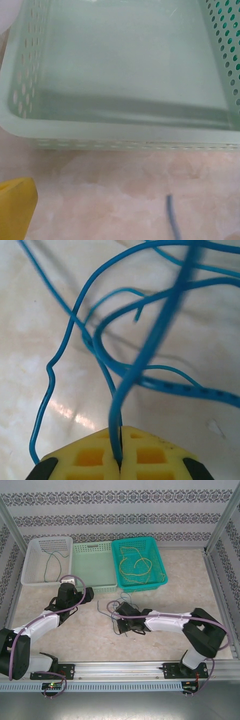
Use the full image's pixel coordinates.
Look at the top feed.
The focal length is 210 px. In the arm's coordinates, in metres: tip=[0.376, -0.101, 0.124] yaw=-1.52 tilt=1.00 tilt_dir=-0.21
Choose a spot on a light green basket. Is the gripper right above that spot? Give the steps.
Light green basket: pixel (133, 132)
Going straight down, the gripper lands at: (94, 207)
Gap right in the image: about 0.005 m
Gap up in the image: about 0.039 m
Image right, in the arm's axes = (cos(yaw), sin(yaw)) = (cos(-1.52), sin(-1.52)) = (0.051, -0.999)
Image up, in the arm's axes = (-sin(yaw), cos(yaw)) = (0.999, 0.051)
Move = gap right * image right + gap up * image up = 0.005 * (0.051, -0.999) + 0.039 * (0.999, 0.051) = (0.039, -0.003) m
Goal = tip + move = (0.376, -0.101) + (0.039, -0.003) = (0.415, -0.104) m
Length of the move = sqrt(0.039^2 + (-0.003)^2) = 0.039 m
Lined up (within 0.02 m)? 0.039 >= 0.02, so no
